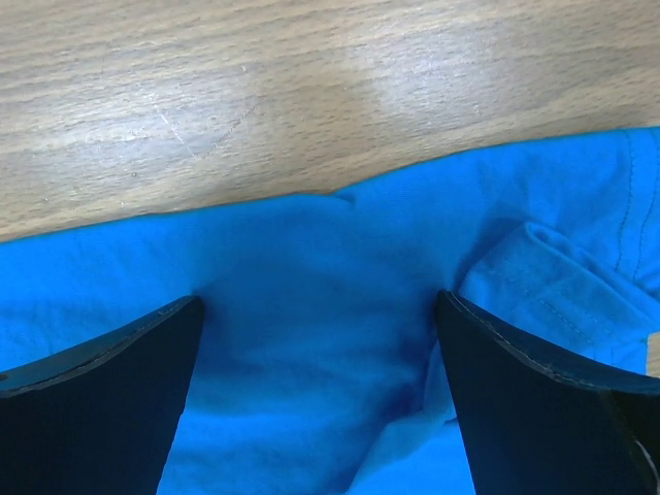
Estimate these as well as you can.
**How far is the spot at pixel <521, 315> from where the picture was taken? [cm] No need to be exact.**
15 centimeters.

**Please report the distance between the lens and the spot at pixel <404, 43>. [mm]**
127 millimeters.

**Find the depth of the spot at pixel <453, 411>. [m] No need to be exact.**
0.16 meters.

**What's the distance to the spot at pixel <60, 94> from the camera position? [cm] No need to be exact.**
13 centimeters.

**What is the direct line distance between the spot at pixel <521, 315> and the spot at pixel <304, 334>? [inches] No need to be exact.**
3 inches.

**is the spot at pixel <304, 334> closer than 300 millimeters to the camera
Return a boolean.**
True

